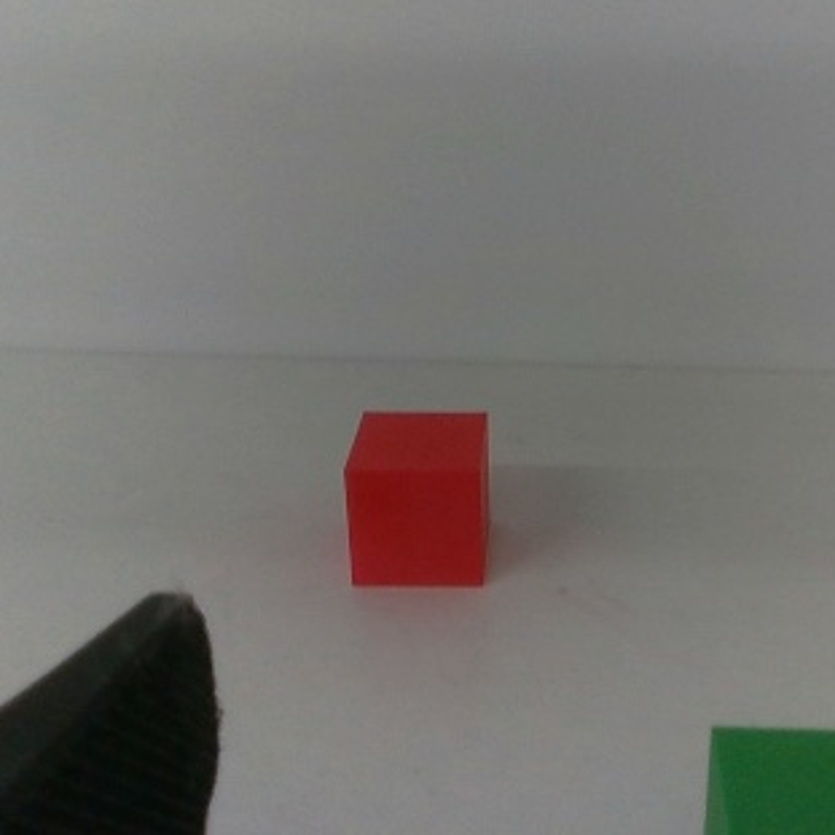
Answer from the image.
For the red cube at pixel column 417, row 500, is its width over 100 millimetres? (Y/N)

N

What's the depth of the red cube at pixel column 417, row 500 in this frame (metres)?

Relative to the camera, the red cube at pixel column 417, row 500 sits at a depth of 0.438 metres.

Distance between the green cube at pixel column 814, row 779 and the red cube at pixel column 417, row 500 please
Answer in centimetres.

Straight-line distance, the green cube at pixel column 814, row 779 to the red cube at pixel column 417, row 500: 19.3 centimetres.

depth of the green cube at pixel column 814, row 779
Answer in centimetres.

The depth of the green cube at pixel column 814, row 779 is 28.1 centimetres.

